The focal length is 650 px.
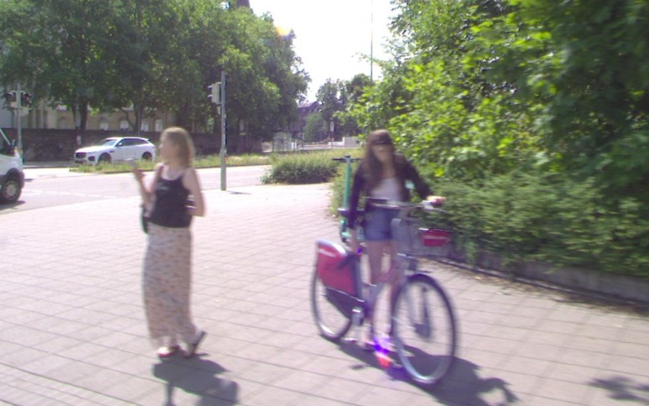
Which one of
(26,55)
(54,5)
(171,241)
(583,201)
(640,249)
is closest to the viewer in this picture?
(171,241)

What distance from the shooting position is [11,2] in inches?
1854

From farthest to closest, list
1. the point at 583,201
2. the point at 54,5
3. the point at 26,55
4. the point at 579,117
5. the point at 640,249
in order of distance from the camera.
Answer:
1. the point at 54,5
2. the point at 26,55
3. the point at 579,117
4. the point at 583,201
5. the point at 640,249

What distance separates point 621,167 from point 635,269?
0.89 m

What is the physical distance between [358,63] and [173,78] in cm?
4263

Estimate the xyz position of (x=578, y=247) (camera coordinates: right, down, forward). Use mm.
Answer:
(2293, 381, 5919)

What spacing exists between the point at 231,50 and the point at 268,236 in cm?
5047

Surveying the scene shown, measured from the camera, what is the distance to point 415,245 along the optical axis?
421 centimetres

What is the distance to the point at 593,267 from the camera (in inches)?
236

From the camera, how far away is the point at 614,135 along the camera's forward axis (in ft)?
23.0

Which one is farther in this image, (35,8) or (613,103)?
(35,8)

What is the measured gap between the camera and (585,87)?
6957 millimetres

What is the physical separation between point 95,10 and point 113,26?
2.77 metres

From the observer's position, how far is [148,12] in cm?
5758

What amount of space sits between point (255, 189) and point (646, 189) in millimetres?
15325

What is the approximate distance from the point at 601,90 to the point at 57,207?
489 inches

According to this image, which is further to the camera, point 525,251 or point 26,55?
point 26,55

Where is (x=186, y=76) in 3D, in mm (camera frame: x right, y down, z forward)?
(-11291, -9936, 52191)

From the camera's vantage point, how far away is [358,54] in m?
11.7

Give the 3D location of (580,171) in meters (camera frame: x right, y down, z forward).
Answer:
(2.64, -0.31, 6.69)

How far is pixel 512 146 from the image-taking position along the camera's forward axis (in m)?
8.20

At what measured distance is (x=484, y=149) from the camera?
786cm

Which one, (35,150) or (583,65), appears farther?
(35,150)
